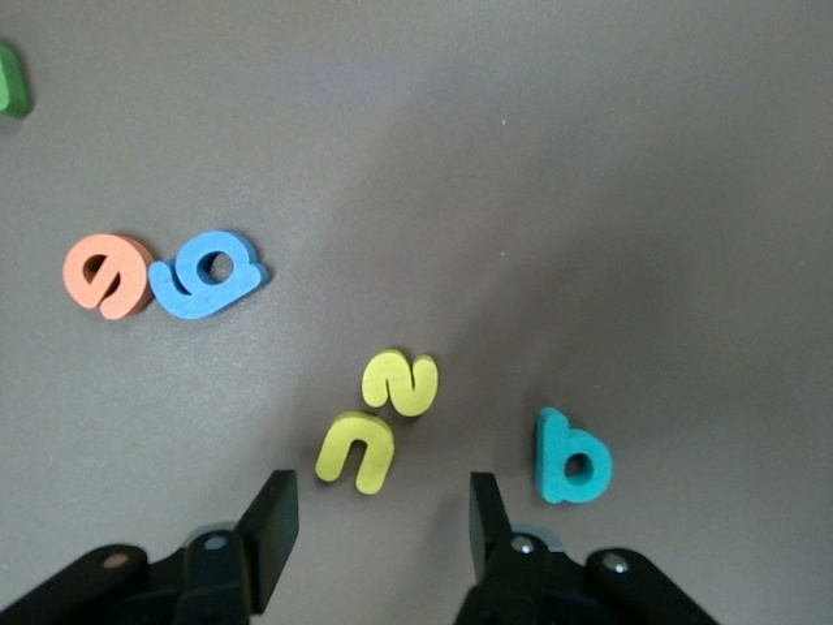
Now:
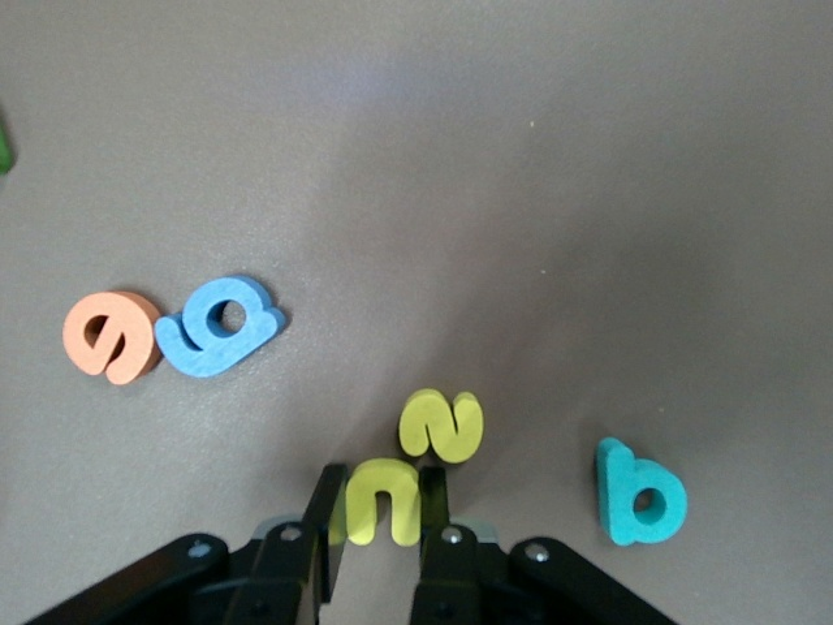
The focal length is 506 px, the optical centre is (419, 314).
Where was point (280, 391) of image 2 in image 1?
[258, 339]
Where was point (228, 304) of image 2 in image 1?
[218, 255]
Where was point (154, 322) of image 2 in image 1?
[148, 265]
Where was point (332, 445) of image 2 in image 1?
[303, 393]
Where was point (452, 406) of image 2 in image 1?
[411, 365]
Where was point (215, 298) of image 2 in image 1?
[206, 249]
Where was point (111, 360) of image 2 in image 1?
[105, 296]
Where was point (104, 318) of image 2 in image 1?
[103, 257]
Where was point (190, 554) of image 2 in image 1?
on the gripper
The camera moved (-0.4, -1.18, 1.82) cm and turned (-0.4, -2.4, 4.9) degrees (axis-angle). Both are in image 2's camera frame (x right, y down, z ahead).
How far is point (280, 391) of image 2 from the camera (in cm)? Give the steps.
In image 1: (258, 339)
Lens distortion: small
Corrected for the turn = (258, 339) rotated by (0.4, 2.4, -4.9) degrees = (284, 348)
Parallax in y = 348 - 391 = -43 px
Pixels from centre = 348 - 314 = 34 px
Depth = (focal length × move down - pixels from centre × move ahead) / parallax = (506 × (-1.18) - 34 × 1.82) / (-43) = (-597.08 - 61.88) / (-43) = -658.96 / (-43) = 15.3 cm
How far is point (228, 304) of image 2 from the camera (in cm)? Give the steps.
In image 1: (218, 255)
Lens distortion: small
Corrected for the turn = (218, 255) rotated by (0.4, 2.4, -4.9) degrees = (238, 269)
Parallax in y = 269 - 304 = -35 px
Pixels from centre = 269 - 314 = -45 px
Depth = (focal length × move down - pixels from centre × move ahead) / parallax = (506 × (-1.18) - (-45) × 1.82) / (-35) = (-597.08 - (-81.9)) / (-35) = -515.18 / (-35) = 14.7 cm
